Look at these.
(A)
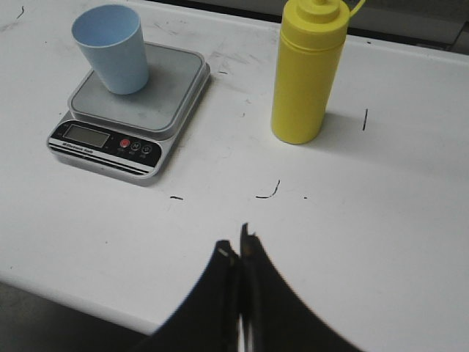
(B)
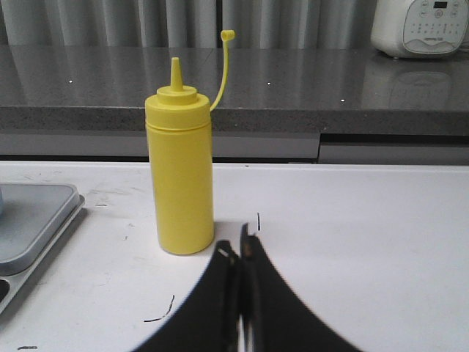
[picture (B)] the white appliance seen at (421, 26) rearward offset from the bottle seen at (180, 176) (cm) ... 48.7
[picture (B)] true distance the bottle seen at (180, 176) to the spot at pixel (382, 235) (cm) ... 25.0
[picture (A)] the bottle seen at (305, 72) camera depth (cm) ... 35.2
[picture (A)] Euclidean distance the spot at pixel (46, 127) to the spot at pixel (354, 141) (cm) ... 40.2
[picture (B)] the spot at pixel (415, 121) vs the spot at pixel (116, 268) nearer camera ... spot at pixel (116, 268)
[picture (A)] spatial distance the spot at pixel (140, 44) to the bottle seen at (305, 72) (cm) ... 19.0
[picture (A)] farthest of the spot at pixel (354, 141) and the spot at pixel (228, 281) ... spot at pixel (354, 141)
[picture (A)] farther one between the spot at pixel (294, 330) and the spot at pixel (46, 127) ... spot at pixel (46, 127)
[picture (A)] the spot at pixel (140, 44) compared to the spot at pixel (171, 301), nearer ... spot at pixel (171, 301)
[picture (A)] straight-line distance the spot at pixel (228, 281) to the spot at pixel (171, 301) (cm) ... 29.3
